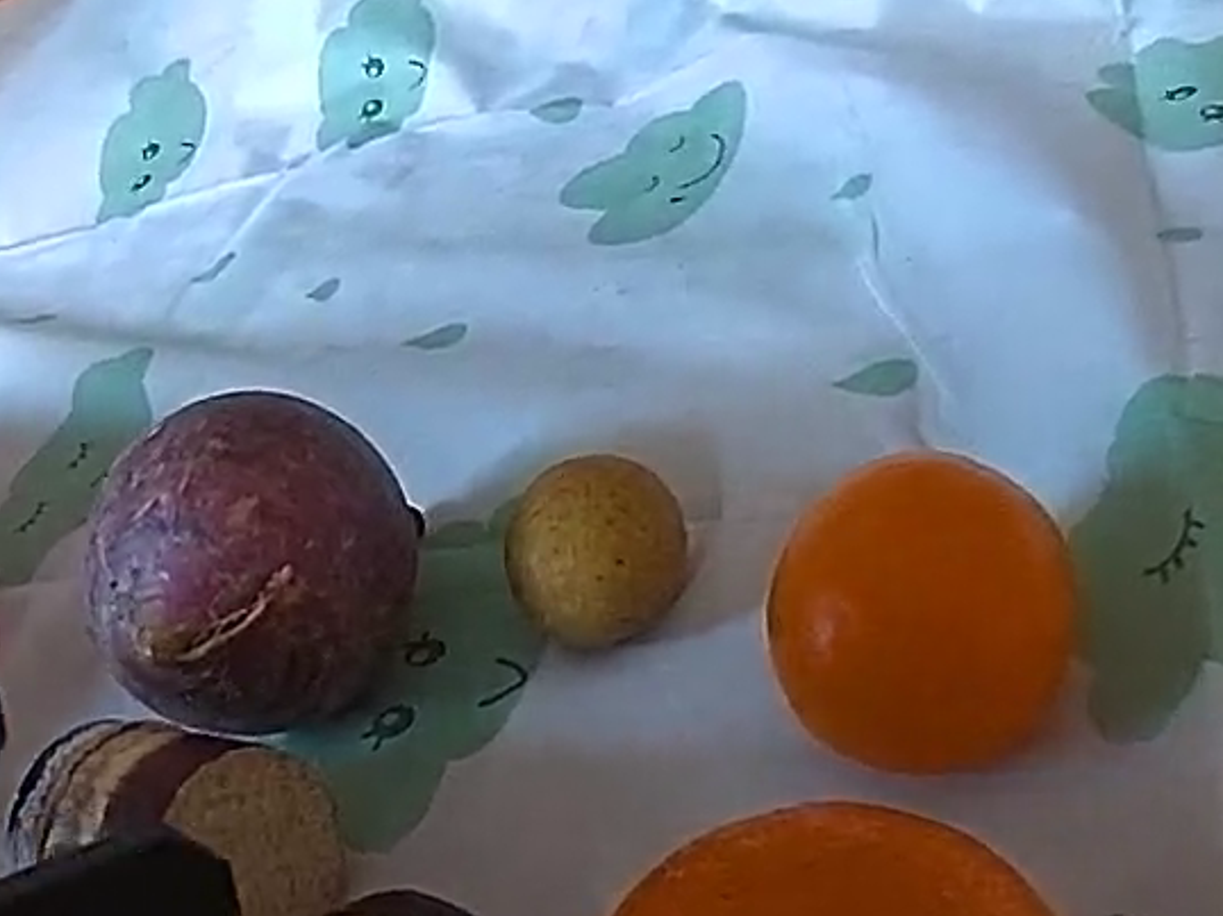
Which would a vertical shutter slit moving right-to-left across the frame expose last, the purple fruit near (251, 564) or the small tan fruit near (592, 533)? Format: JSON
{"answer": "the purple fruit"}
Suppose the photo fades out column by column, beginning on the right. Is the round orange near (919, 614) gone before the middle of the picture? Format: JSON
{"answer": "yes"}
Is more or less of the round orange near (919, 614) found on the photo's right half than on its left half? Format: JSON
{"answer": "more"}
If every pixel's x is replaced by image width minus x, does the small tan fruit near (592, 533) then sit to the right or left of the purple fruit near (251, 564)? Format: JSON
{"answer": "left"}
